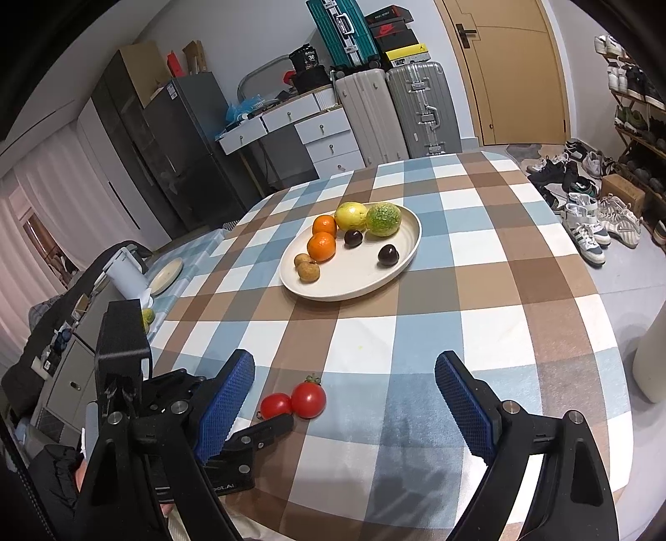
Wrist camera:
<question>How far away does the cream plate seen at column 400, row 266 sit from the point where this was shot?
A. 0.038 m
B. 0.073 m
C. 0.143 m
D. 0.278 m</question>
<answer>D. 0.278 m</answer>
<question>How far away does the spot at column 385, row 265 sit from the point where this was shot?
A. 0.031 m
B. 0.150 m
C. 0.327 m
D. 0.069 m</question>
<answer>C. 0.327 m</answer>
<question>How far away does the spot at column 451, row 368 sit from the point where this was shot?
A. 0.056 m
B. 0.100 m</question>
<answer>B. 0.100 m</answer>
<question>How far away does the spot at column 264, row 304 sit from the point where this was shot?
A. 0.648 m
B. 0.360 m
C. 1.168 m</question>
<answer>B. 0.360 m</answer>
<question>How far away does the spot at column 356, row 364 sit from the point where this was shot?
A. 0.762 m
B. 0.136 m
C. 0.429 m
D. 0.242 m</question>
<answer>D. 0.242 m</answer>
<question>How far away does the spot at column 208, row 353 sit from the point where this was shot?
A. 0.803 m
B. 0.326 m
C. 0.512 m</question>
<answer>B. 0.326 m</answer>
